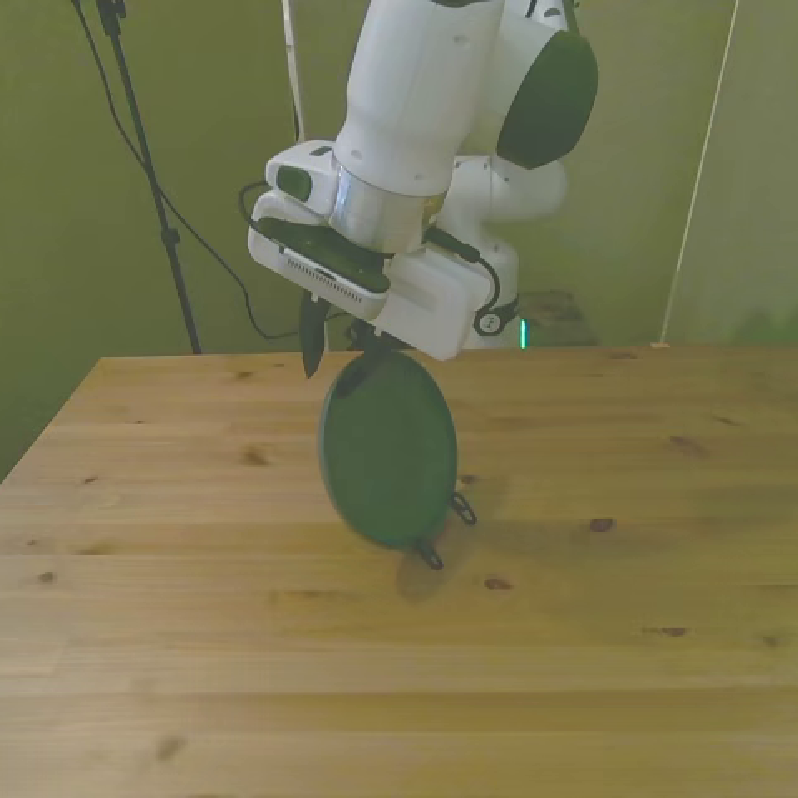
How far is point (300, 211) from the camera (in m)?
0.491
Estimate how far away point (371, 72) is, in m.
0.398
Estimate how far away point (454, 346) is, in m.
0.508
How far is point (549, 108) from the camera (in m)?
0.459
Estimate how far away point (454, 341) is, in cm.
50.5
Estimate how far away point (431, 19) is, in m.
0.370
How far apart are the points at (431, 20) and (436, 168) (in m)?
0.091
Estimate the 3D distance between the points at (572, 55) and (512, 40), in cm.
4.3
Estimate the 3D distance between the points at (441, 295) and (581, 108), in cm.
16.6
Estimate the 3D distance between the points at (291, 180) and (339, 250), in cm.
6.4
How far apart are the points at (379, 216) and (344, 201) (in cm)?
2.7
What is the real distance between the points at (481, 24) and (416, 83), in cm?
4.9
